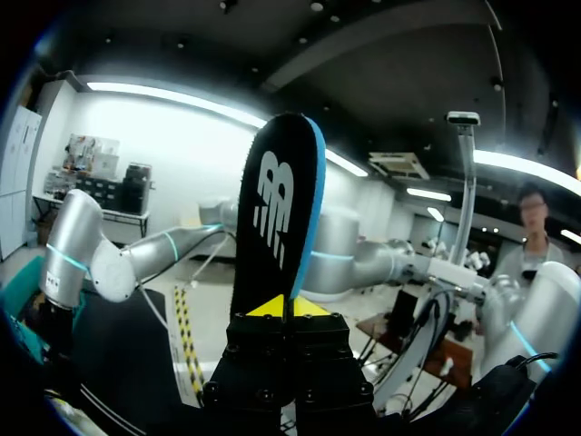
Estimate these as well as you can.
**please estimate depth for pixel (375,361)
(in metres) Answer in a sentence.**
Relative to the camera, pixel (375,361) sits at a depth of 1.46 meters.

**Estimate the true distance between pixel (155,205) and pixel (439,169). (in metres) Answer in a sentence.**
A string stretched from pixel (155,205) to pixel (439,169) would measure 5.02 meters.

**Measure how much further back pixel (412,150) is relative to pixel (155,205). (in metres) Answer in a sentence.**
The range offset of pixel (412,150) beyond pixel (155,205) is 0.46 meters.

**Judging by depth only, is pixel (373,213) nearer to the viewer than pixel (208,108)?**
No

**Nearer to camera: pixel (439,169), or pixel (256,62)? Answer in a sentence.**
Pixel (439,169) and pixel (256,62) differ in depth, and the closer of them is pixel (256,62).

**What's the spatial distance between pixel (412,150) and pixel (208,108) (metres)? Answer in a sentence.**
The distance from pixel (412,150) to pixel (208,108) is 3.54 meters.

